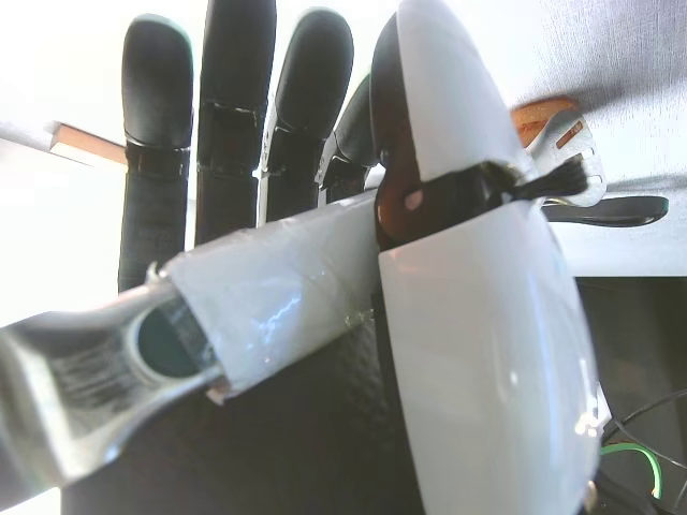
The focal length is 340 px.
(1) Where along the depth axis is the surface at (563, 133), counting from the camera?
A. 0.10 m
B. 0.30 m
C. 0.17 m
D. 0.06 m
Solution: C
(2) Which sits in front relative to the camera, the surface at (570, 76) or the surface at (609, 15)?
A. the surface at (609, 15)
B. the surface at (570, 76)
Solution: A
(3) nearer the camera? the surface at (609, 98) or the surface at (610, 212)
A. the surface at (610, 212)
B. the surface at (609, 98)
Solution: B
(4) Depth check: is the surface at (589, 41) in front of the surface at (581, 107) from the camera's point of view?
A. No
B. Yes
Solution: B
(5) In the actual world, the surface at (609, 98) is how far from the surface at (610, 212)?
A. 0.21 m
B. 0.11 m
Solution: B
